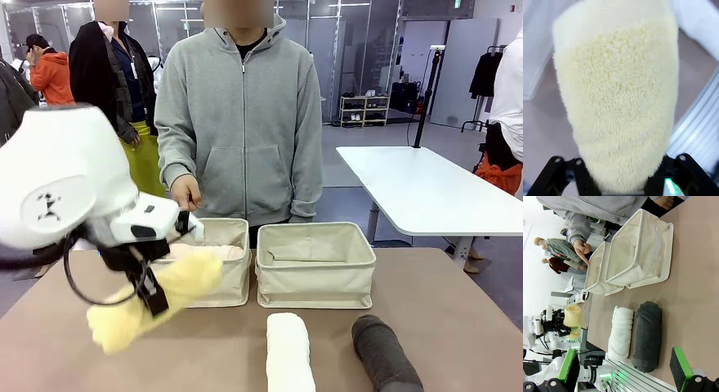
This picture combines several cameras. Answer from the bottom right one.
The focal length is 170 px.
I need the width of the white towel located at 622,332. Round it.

3 inches

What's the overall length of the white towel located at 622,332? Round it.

8 inches

